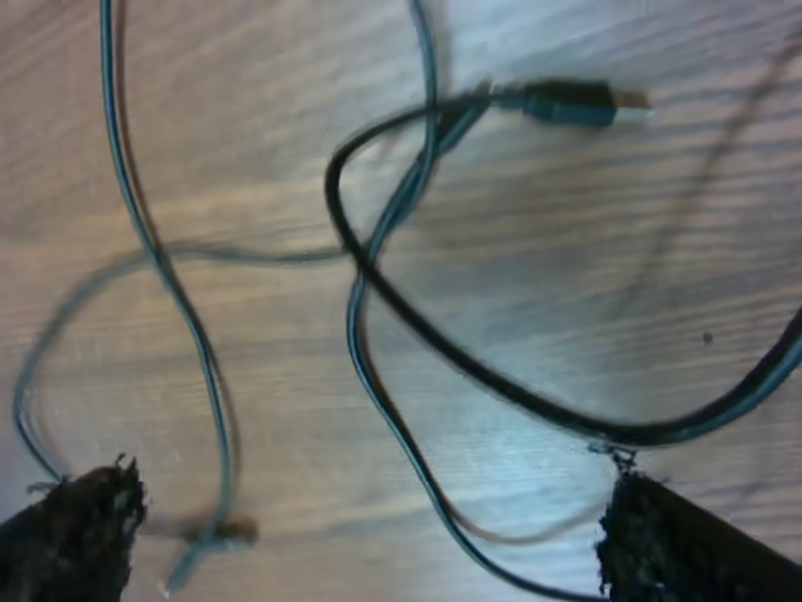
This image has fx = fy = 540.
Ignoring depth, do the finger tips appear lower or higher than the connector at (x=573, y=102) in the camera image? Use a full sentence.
The finger tips are lower in the camera image.
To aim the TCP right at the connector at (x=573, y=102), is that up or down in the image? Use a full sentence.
In my own camera frame, to point at the connector at (x=573, y=102) I have to go up.
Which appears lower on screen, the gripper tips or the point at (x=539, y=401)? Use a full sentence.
In the 2D image, the gripper tips appear lower than the point at (x=539, y=401).
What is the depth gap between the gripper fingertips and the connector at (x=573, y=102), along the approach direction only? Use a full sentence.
In the gripper's forward direction, the gap from the tips to the connector at (x=573, y=102) measures 126 millimeters.
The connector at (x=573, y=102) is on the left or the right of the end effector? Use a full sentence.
The connector at (x=573, y=102) is positioned to the gripper's right.
